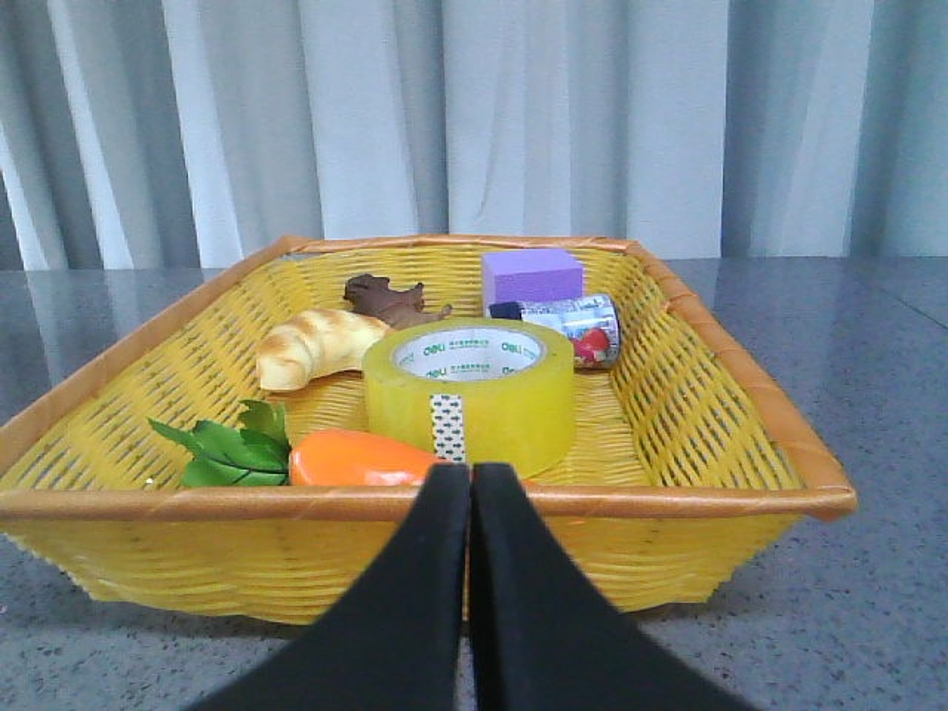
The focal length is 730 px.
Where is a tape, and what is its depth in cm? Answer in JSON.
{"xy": [470, 393], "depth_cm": 32.8}
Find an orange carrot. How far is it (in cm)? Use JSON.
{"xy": [363, 458], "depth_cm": 29.8}
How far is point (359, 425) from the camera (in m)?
0.40
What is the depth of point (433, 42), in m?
0.69
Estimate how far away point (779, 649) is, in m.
0.26
